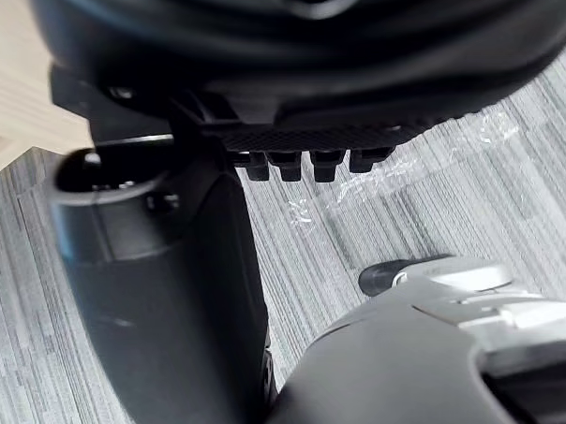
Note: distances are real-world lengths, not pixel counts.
pixel (10, 345) to pixel (558, 150) straight line: 1425 millimeters
nearer to lens (pixel (10, 345) / pixel (420, 142)): pixel (420, 142)
pixel (558, 150) range from camera: 488 millimeters
pixel (360, 328) distance to camera: 106 millimeters
pixel (246, 139) camera distance: 73 millimeters
